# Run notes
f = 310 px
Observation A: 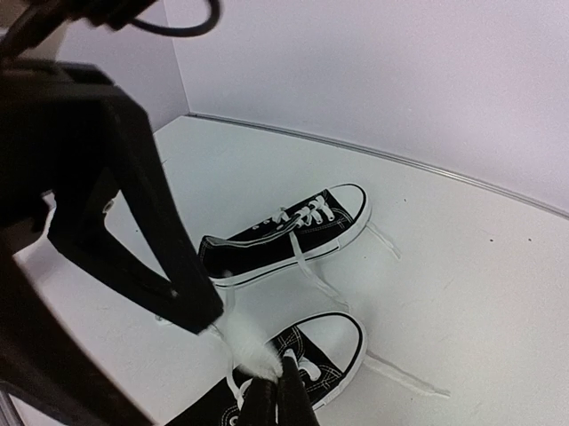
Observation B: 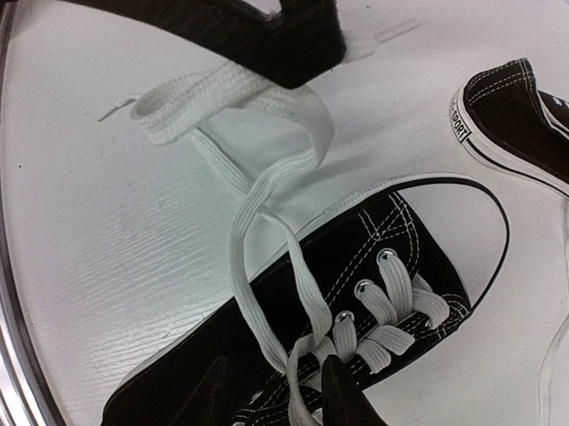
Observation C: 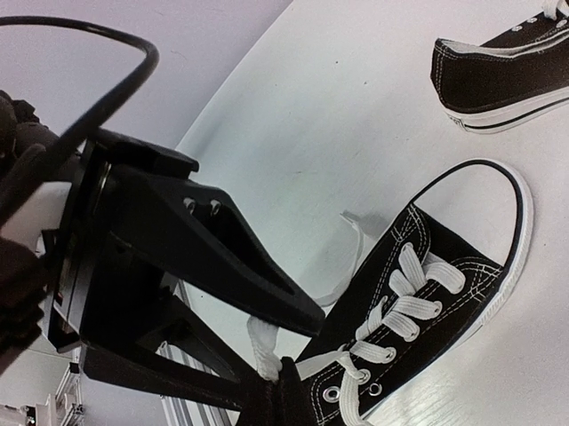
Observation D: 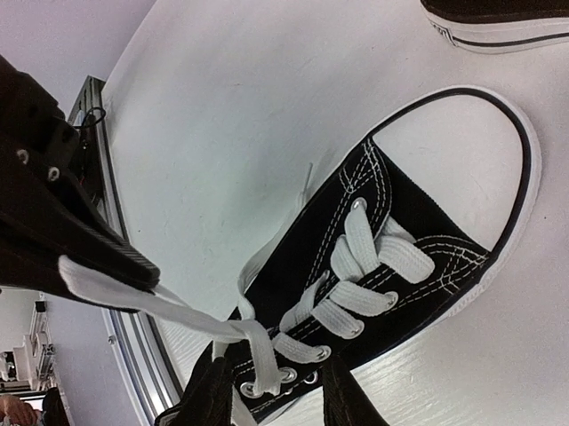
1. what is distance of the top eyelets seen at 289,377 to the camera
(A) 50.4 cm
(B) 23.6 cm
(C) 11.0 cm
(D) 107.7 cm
(C)
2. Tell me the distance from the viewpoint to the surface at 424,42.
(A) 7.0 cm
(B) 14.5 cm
(B)
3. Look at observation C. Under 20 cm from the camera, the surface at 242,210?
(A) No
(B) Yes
(A)
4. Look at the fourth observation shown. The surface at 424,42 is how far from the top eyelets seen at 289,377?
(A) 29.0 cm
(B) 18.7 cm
(B)
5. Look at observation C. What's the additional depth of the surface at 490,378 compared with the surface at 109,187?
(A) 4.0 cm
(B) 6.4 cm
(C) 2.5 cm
(A)
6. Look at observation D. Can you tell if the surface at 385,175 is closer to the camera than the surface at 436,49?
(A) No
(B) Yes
(B)
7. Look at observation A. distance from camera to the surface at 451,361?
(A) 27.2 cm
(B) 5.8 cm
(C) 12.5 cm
(A)
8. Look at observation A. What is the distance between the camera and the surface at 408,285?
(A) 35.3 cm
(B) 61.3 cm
(A)
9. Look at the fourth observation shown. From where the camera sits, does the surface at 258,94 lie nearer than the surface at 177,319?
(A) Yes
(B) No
(B)
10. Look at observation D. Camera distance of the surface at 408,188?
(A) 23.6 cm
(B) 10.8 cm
(B)
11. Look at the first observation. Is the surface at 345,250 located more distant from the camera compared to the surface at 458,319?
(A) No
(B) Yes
(B)
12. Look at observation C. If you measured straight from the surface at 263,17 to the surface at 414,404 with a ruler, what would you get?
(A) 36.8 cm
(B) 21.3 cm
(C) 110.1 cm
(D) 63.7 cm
(D)
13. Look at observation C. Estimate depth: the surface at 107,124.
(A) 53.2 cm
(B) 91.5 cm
(A)
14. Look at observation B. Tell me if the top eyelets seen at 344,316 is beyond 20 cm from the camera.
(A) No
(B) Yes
(A)
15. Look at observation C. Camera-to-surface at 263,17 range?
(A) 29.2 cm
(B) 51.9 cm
(B)
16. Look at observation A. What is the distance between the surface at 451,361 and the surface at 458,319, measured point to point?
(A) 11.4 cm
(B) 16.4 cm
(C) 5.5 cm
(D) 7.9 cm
(C)
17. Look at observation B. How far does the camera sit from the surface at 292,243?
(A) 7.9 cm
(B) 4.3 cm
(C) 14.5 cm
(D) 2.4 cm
(C)
